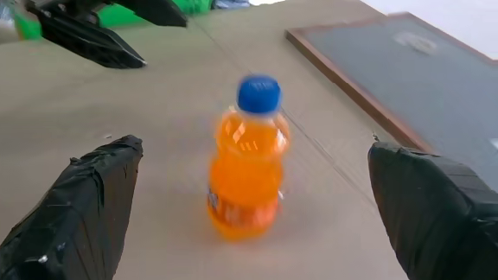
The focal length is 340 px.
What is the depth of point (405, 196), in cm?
8.1
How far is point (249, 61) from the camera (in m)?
0.50
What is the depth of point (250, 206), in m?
0.25
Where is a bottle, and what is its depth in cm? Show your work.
Position in the image: (252, 136)
Endpoints: (216, 152), (282, 162)
Size in pixels = sqrt((282 - 216)^2 + (162 - 152)^2) = 67 px
Real size: about 4.8 cm
Distance from the camera = focal length * real size / size in pixels = 340 * 4.8 / 67 = 24.4 cm
